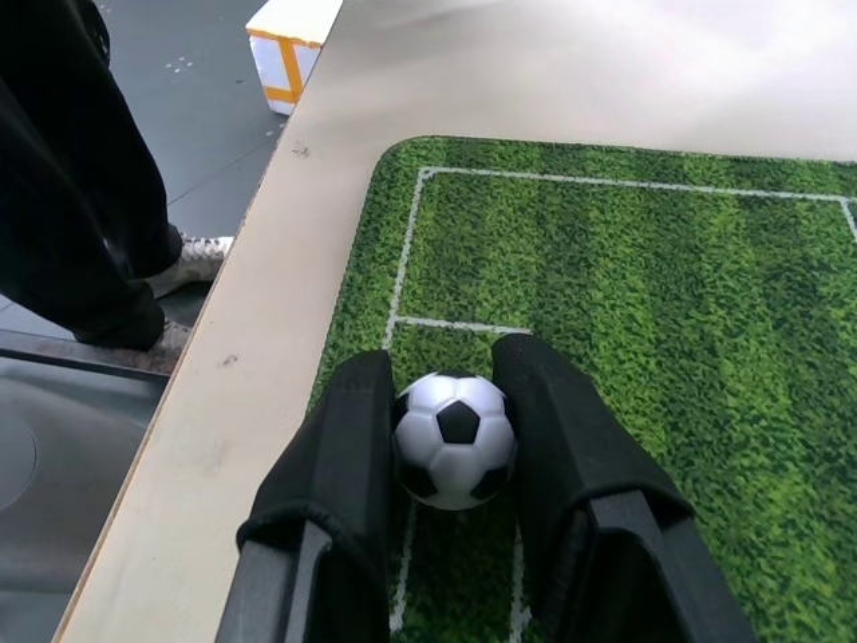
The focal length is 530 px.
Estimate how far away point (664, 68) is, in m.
0.170
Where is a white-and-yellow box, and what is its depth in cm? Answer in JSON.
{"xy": [287, 46], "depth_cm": 98.2}
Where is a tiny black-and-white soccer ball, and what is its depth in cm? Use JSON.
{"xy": [453, 438], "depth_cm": 7.6}
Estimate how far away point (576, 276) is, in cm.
12.1
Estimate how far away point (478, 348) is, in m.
0.112
